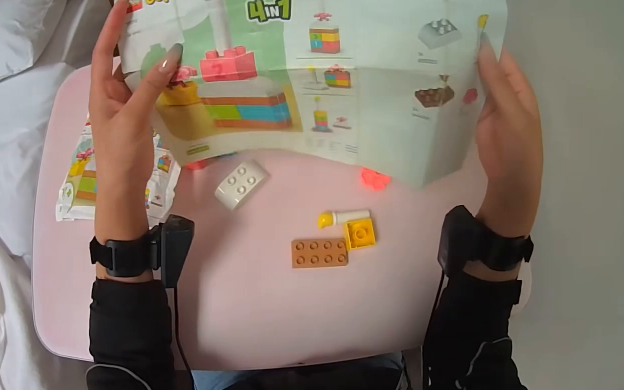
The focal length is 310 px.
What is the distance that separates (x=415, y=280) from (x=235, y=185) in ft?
0.80

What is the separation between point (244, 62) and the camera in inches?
7.72

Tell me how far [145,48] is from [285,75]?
4.33 inches

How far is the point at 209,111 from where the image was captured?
247mm

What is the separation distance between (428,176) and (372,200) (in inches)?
5.71

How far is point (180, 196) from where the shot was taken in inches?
13.84

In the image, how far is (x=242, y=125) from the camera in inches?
10.25

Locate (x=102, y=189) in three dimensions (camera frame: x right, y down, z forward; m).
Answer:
(-0.161, -0.007, 0.199)

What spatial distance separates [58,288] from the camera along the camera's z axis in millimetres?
304

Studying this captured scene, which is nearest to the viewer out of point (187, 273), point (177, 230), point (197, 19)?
point (197, 19)

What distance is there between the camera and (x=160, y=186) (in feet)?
1.05

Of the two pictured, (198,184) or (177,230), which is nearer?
(177,230)

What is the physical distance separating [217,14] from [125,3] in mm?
78

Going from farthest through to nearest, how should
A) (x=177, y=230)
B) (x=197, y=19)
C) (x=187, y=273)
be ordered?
(x=187, y=273) > (x=177, y=230) > (x=197, y=19)

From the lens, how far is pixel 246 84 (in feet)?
0.70

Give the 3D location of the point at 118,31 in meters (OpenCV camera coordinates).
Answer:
(-0.139, -0.129, 0.174)

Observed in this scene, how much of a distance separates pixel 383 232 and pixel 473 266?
0.423 ft

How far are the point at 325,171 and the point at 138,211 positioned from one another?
22.6 centimetres

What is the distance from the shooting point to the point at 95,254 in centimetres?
21.2

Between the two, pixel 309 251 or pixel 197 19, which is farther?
pixel 309 251

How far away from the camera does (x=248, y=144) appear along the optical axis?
0.932 ft

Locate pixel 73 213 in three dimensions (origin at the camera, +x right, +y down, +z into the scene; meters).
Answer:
(-0.283, 0.019, 0.287)
